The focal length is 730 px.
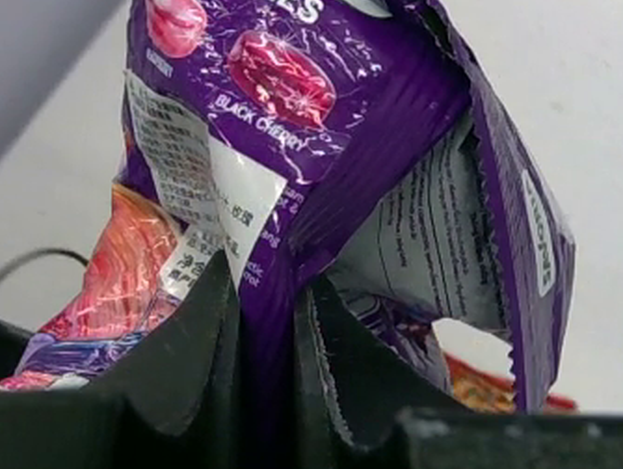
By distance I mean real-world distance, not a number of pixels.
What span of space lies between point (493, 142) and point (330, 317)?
3.8 cm

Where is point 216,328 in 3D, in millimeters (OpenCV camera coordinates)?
(-13, 13, 101)

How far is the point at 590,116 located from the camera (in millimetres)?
651

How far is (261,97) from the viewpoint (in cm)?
11.0

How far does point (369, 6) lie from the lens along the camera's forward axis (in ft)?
0.37

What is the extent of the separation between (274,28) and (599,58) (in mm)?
635

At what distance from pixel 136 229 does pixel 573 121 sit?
57.6 centimetres

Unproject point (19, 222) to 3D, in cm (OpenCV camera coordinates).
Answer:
(-28.7, -1.2, 70.5)

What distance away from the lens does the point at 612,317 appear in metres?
0.58

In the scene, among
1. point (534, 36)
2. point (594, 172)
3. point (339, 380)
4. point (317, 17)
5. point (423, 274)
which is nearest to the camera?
point (339, 380)

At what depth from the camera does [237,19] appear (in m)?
0.11

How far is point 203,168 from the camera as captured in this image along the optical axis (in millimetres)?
128

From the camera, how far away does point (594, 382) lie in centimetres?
56.7

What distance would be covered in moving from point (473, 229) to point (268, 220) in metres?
0.04

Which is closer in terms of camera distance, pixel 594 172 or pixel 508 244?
pixel 508 244

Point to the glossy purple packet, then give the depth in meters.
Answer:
(279, 114), 0.110 meters

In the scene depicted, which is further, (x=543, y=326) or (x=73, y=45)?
(x=73, y=45)

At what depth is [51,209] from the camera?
0.70m
